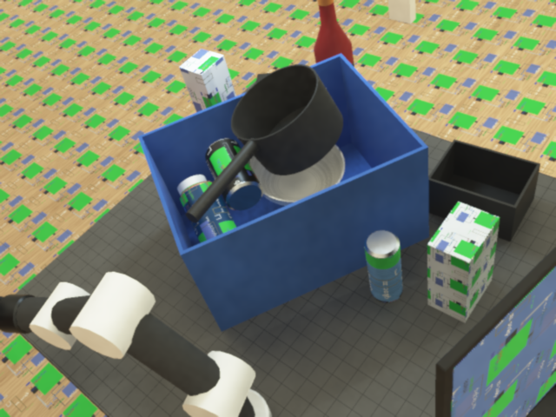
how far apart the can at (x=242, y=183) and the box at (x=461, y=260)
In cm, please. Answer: 36.0
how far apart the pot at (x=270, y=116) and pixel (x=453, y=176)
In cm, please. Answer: 36.8
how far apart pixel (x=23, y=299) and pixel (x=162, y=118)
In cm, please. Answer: 197.0
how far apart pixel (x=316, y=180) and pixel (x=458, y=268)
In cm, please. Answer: 34.3
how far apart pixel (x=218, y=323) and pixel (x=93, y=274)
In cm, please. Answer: 31.1
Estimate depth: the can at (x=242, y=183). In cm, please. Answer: 94.8
